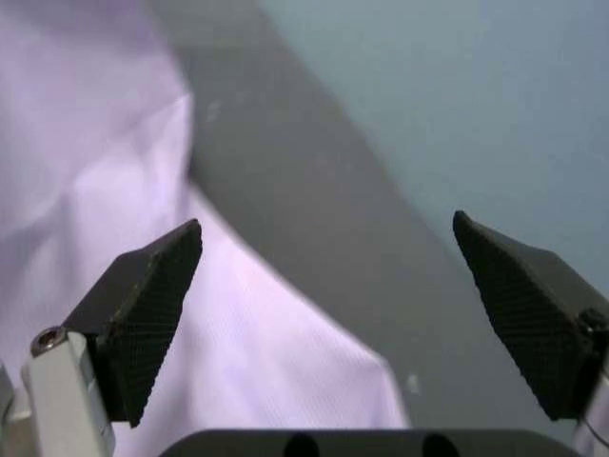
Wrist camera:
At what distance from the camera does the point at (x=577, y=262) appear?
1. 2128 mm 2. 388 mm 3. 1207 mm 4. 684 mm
2.
